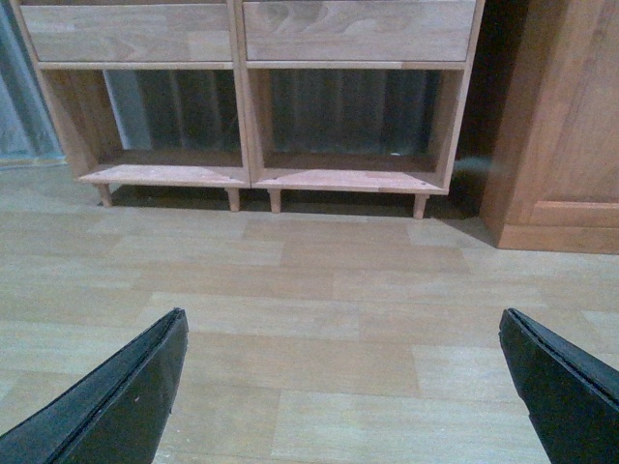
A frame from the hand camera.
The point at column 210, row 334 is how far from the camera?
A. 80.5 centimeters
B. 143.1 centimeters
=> A
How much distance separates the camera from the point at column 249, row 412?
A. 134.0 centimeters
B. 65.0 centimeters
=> B
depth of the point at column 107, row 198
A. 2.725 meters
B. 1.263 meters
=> B
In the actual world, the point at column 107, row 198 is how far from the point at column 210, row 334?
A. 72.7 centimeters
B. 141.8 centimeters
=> A
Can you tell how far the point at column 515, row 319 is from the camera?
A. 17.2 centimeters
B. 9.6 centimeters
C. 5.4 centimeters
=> B
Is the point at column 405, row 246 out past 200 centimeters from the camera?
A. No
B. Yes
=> A
